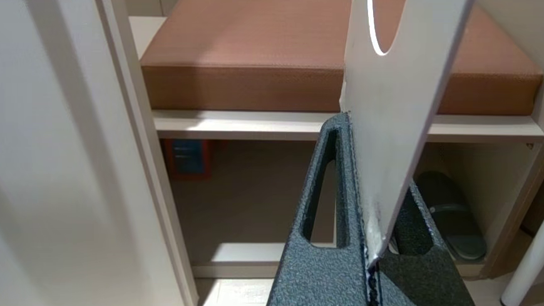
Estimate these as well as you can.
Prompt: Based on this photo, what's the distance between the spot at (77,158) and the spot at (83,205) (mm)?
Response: 95 mm.

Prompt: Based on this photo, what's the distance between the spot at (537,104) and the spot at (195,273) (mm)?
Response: 795 mm.

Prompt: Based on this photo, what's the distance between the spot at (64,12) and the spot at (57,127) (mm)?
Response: 167 mm.

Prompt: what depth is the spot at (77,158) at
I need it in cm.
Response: 60.7 cm.

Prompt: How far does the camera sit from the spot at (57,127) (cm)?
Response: 57.4 cm.

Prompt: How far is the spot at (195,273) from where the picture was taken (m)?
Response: 0.949 m.

